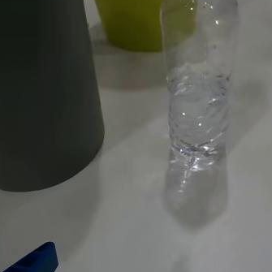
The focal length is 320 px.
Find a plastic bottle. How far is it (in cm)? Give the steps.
Pixel: (198, 61)
Edges: (163, 47), (235, 47)
Size in the image = 235 - 163 = 72 px
True size ≈ 6.0 cm
Distance from the camera = focal length · true size / size in the image = 320 · 6.0 / 72 = 26.7 cm
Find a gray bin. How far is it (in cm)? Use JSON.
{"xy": [34, 61], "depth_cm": 23.2}
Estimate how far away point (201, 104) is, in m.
0.29
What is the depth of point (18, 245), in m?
0.30
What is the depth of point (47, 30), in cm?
22.6
